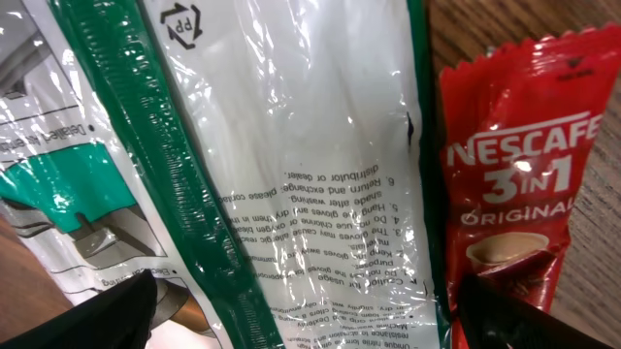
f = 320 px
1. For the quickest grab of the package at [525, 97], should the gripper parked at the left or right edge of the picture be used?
right
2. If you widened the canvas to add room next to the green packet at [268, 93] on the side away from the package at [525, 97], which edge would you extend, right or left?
left
